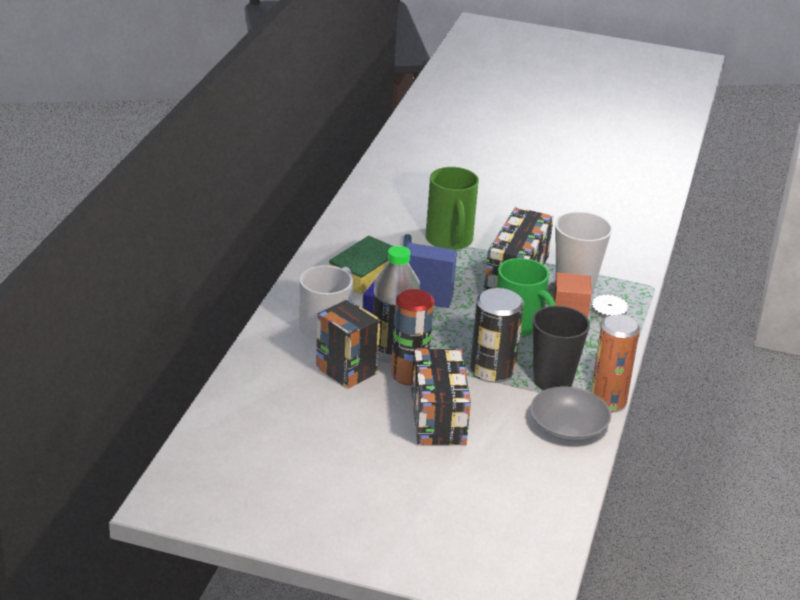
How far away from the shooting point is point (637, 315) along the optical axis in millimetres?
2280

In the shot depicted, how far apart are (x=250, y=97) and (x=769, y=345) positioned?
161.7 centimetres

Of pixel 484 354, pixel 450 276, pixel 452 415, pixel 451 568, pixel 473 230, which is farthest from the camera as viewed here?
pixel 473 230

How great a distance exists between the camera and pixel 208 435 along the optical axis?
198.2 cm

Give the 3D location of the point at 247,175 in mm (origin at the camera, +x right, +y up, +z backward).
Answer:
(-261, 213, -2534)

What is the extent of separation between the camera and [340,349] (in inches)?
81.12

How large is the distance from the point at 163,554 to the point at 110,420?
0.432m

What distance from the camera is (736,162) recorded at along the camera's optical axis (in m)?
4.343

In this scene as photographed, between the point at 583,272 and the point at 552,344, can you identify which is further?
the point at 583,272

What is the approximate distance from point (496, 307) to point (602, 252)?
0.973 feet

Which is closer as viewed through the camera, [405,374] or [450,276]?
[405,374]

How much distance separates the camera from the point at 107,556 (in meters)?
2.263

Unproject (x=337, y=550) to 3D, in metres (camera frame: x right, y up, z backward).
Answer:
(-0.076, -0.306, -1.812)

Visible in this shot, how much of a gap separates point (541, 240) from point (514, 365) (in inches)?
10.81

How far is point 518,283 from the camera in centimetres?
225.5

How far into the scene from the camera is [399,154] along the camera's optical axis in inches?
105.32

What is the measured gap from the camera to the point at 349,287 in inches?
84.71
